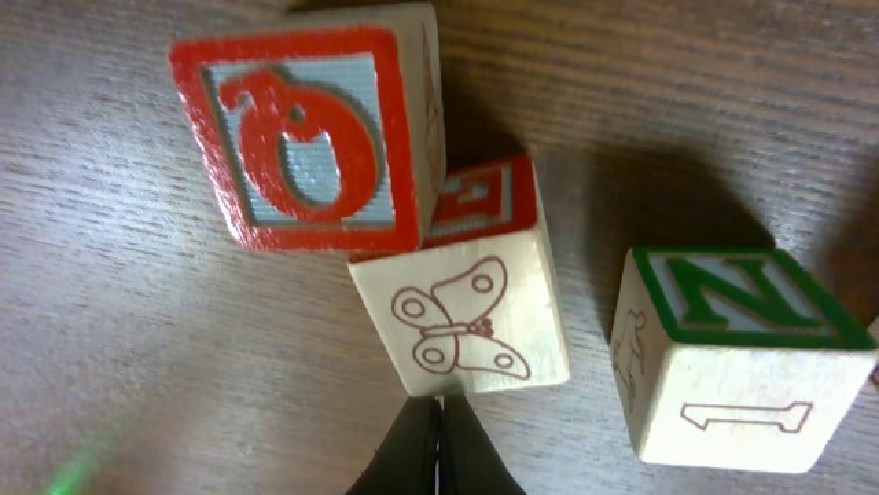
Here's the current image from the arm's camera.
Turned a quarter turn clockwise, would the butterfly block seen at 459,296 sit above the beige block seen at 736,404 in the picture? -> Yes.
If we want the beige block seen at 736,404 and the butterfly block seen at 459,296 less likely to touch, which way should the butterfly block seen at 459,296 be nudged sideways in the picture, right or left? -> Left.
